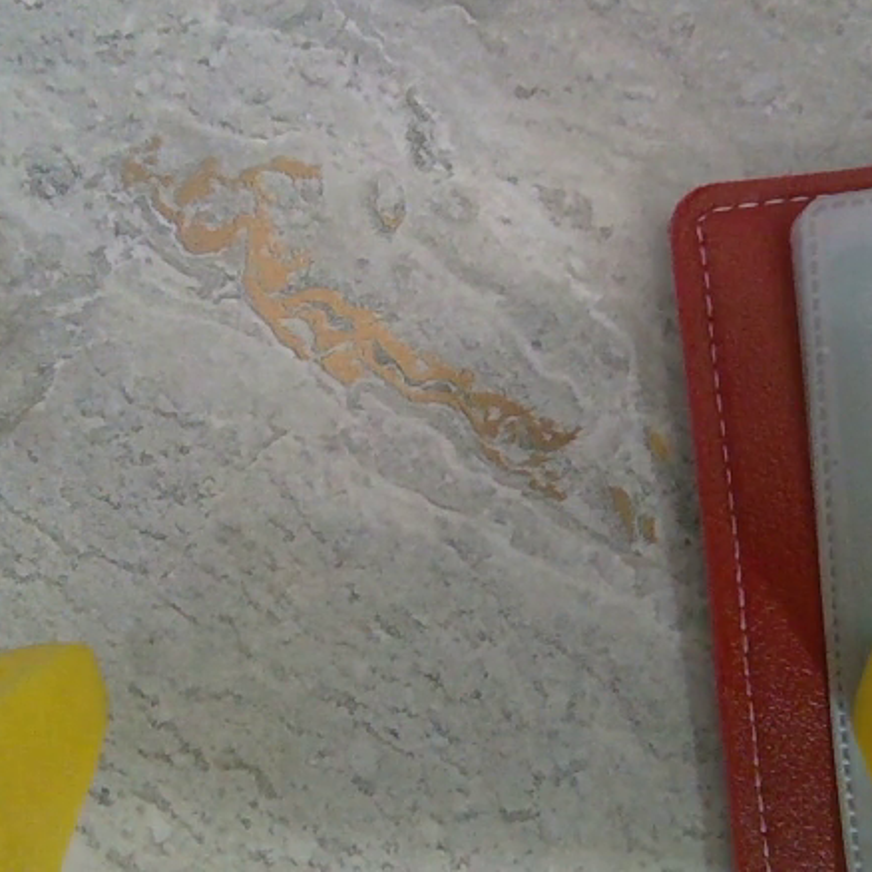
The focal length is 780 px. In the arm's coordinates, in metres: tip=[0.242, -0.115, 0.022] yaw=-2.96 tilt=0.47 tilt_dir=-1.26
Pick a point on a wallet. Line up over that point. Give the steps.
Wallet: pixel (741, 299)
Spot straight below the gripper: (486, 661)
Offset right in the image ≈ 0.032 m
Offset up in the image ≈ 0.047 m
Image right, in the arm's axes = (cos(yaw), sin(yaw)) = (cos(-2.96), sin(-2.96)) = (-0.984, -0.181)
Image up, in the arm's axes = (-sin(yaw), cos(yaw)) = (0.181, -0.984)
Move = offset right · image right + offset up · image up = 0.032 · (-0.984, -0.181) + 0.047 · (0.181, -0.984) = (-0.023, -0.052) m
New position = tip + move = (0.242, -0.115) + (-0.023, -0.052) = (0.219, -0.167) m
Distance to move = √((-0.023)² + (-0.052)²) = 0.057 m
Lined up already (within 0.02 m)? 0.057 ≥ 0.02, so no
